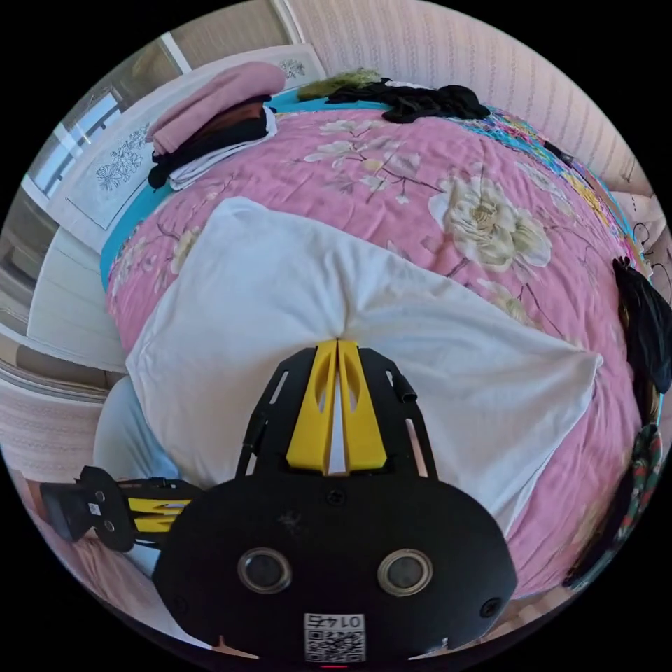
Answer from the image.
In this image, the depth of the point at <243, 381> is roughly 132 mm.
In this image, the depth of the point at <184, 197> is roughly 245 mm.
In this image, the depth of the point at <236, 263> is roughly 159 mm.
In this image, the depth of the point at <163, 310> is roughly 158 mm.
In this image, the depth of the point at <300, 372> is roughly 93 mm.
